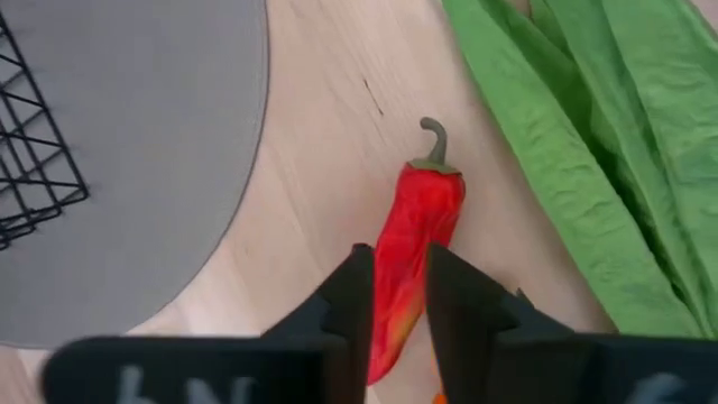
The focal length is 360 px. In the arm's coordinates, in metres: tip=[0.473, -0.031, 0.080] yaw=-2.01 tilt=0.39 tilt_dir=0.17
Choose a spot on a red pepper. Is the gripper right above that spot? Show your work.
Red pepper: pixel (417, 225)
Going straight down, the gripper lands at: (408, 240)
Gap right in the image ≈ 0.003 m
Gap up in the image ≈ 0.007 m
Image right, in the arm's axes = (cos(yaw), sin(yaw)) = (cos(-2.01), sin(-2.01)) = (-0.425, -0.905)
Image up, in the arm's axes = (-sin(yaw), cos(yaw)) = (0.905, -0.425)
Move = gap right × image right + gap up × image up = 0.003 × (-0.425, -0.905) + 0.007 × (0.905, -0.425) = (0.005, -0.006) m
Target = tip + move = (0.473, -0.031) + (0.005, -0.006) = (0.478, -0.037) m
Distance to move = √(0.005² + (-0.006)²) = 0.008 m
Lined up (within 0.02 m)? 0.008 < 0.02, so yes
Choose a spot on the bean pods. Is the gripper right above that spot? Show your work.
Bean pods: pixel (583, 168)
Going straight down, the gripper lands at: (408, 240)
Gap right in the image ≈ 0.065 m
Gap up in the image ≈ 0.031 m
Image right, in the arm's axes = (cos(yaw), sin(yaw)) = (cos(-2.01), sin(-2.01)) = (-0.425, -0.905)
Image up, in the arm's axes = (-sin(yaw), cos(yaw)) = (0.905, -0.425)
Move = gap right × image right + gap up × image up = 0.065 × (-0.425, -0.905) + 0.031 × (0.905, -0.425) = (0.000, -0.072) m
Target = tip + move = (0.473, -0.031) + (0.000, -0.072) = (0.473, -0.103) m
Distance to move = √(0.000² + (-0.072)²) = 0.072 m
Lined up (within 0.02 m)? 0.072 ≥ 0.02, so no
